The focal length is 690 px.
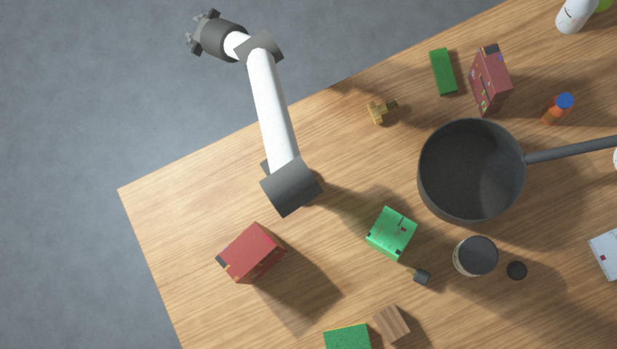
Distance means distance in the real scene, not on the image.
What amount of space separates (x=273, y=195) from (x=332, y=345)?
548 millimetres

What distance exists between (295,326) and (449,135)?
50.1 cm

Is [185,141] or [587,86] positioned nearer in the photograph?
[587,86]

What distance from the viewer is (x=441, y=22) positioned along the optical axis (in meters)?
2.205

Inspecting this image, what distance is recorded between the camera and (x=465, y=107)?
143.5 cm

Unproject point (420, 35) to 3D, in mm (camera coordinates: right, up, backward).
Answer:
(359, 442, -2205)

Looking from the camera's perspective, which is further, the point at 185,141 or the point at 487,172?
the point at 185,141

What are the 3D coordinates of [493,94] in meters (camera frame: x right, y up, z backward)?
(0.340, 0.148, -1.268)

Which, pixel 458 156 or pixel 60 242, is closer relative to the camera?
pixel 458 156

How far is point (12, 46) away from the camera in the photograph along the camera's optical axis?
92.55 inches

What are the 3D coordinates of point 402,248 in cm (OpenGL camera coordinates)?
(16.6, -13.0, -121.6)

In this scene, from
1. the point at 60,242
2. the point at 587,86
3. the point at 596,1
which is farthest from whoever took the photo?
the point at 60,242

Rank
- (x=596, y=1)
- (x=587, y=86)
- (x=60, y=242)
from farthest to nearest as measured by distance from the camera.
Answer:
(x=60, y=242) > (x=587, y=86) > (x=596, y=1)

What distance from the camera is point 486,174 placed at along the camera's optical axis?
1403mm

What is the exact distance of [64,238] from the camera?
221.5 cm

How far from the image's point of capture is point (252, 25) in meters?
2.271

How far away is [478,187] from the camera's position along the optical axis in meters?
1.400

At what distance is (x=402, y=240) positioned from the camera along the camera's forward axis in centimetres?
121.8

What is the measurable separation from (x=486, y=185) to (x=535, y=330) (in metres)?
0.299

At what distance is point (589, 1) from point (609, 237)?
0.454 m

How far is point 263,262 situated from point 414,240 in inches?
12.52

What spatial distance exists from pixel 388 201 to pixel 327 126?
0.205 metres

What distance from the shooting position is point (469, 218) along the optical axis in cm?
139.1
